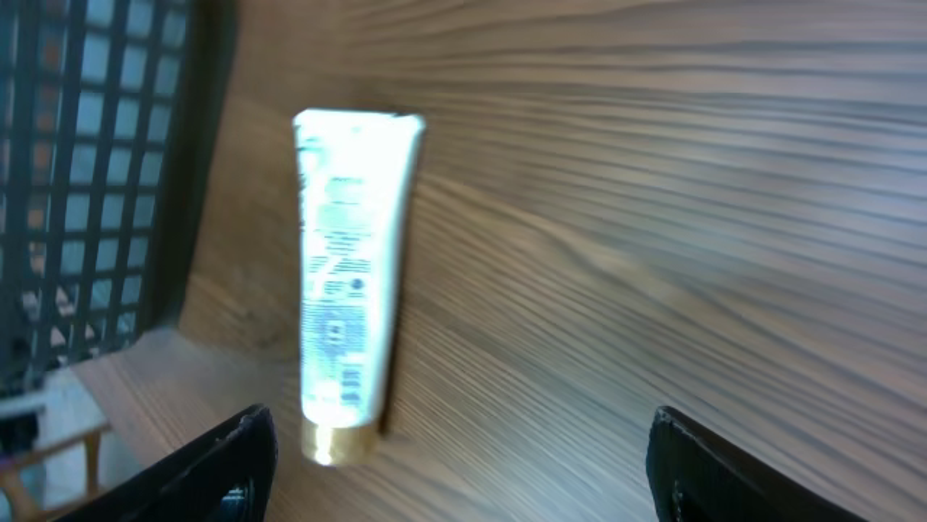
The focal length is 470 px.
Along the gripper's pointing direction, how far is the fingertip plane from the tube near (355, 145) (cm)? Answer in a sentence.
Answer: The remaining forward travel before the fingers are even with the tube near (355, 145) is 21.6cm.
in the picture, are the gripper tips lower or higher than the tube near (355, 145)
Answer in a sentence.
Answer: The gripper tips are lower in the picture.
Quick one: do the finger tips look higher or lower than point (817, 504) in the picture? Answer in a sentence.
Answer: The finger tips are higher in the picture.
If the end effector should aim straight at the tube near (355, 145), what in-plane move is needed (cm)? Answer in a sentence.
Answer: Lining up the fingers on the tube near (355, 145) means moving them 6.5cm to the left and 1.5cm up.
